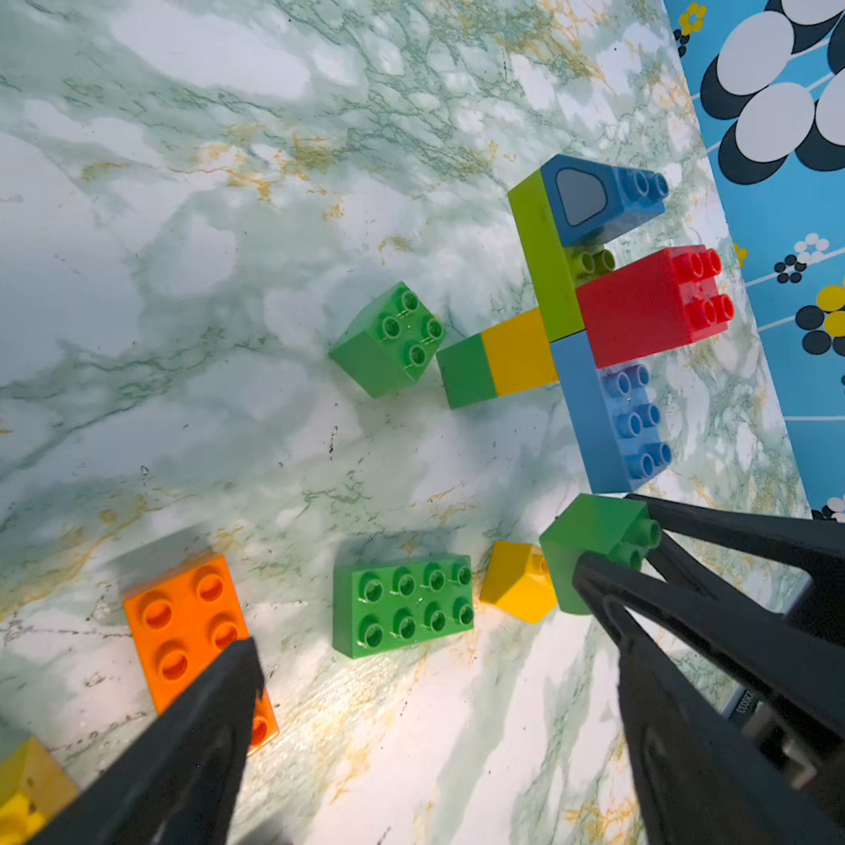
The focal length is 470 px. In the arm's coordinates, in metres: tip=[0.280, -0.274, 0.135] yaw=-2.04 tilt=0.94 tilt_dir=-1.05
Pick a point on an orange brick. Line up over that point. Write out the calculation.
Orange brick: pixel (186, 621)
Where the gripper would land: (246, 603)
Error right in the image: about -0.025 m
Error up in the image: about -0.001 m
Image right, in the arm's axes = (cos(yaw), sin(yaw)) = (cos(-2.04), sin(-2.04)) = (-0.452, -0.892)
Image up, in the arm's axes = (-sin(yaw), cos(yaw)) = (0.892, -0.452)
Move = error right * image right + error up * image up = -0.025 * (-0.452, -0.892) + (-0.001) * (0.892, -0.452) = (0.010, 0.023) m
Goal = tip + move = (0.280, -0.274) + (0.010, 0.023) = (0.290, -0.251) m
Distance to move = sqrt(0.010^2 + 0.023^2) = 0.025 m
Already lined up (within 0.02 m)? 0.025 >= 0.02, so no
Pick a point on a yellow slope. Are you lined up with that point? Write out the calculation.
Yellow slope: pixel (518, 582)
Where the gripper would land: (246, 603)
Error right in the image: about 0.125 m
Error up in the image: about 0.003 m
Image right, in the arm's axes = (cos(yaw), sin(yaw)) = (cos(-2.04), sin(-2.04)) = (-0.452, -0.892)
Image up, in the arm's axes = (-sin(yaw), cos(yaw)) = (0.892, -0.452)
Move = error right * image right + error up * image up = 0.125 * (-0.452, -0.892) + 0.003 * (0.892, -0.452) = (-0.054, -0.113) m
Goal = tip + move = (0.280, -0.274) + (-0.054, -0.113) = (0.226, -0.387) m
Distance to move = sqrt((-0.054)^2 + (-0.113)^2) = 0.125 m
Lined up (within 0.02 m)? 0.125 >= 0.02, so no
